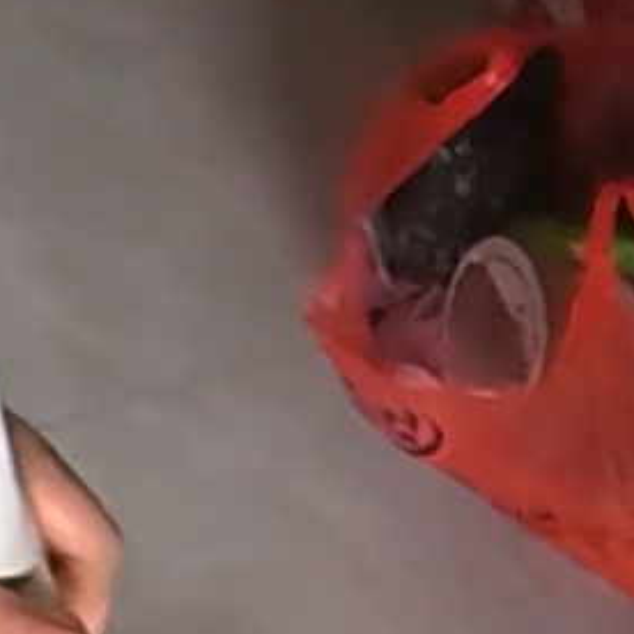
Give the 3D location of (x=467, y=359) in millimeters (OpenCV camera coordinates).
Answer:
(112, 32, 1091)

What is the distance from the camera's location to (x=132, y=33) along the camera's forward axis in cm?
151.5

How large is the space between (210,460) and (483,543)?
0.756 ft

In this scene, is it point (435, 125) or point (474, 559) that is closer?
point (435, 125)

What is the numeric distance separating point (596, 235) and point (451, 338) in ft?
0.84

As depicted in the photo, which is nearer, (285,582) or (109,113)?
(285,582)

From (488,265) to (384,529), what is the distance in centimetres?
25.6

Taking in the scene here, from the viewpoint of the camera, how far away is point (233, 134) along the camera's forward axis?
4.633 ft

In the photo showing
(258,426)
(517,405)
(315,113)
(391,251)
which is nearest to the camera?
(517,405)

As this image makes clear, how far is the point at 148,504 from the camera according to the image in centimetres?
116.5

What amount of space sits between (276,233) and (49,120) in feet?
0.94

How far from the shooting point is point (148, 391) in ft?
3.94

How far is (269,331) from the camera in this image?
1202mm

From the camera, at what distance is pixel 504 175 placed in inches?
40.01

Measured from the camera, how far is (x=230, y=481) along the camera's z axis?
3.841ft

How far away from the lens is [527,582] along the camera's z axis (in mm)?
1102

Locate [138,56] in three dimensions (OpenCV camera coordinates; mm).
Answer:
(-174, -257, 1494)

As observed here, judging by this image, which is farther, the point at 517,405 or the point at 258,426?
the point at 258,426

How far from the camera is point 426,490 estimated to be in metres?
1.13

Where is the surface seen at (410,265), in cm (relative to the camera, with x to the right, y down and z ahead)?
(6.7, -3.7, 105.5)

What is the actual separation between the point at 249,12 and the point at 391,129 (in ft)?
1.82

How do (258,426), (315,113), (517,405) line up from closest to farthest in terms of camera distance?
1. (517,405)
2. (258,426)
3. (315,113)

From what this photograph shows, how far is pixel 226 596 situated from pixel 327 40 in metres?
0.59
